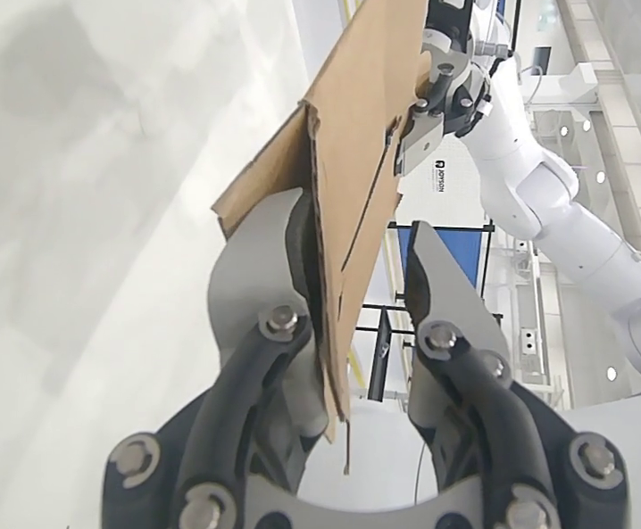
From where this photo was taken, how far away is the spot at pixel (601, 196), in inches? Somewhere near 214.3 in.
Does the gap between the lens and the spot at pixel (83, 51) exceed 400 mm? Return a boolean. False
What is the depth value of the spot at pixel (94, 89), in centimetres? Roughly 26.6 cm.
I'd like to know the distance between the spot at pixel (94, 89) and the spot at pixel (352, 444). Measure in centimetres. roughly 49.5 cm
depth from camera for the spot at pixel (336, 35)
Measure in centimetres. Looks like 270.0 cm.
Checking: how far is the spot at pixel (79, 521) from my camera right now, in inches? Somewhere near 11.3 in.
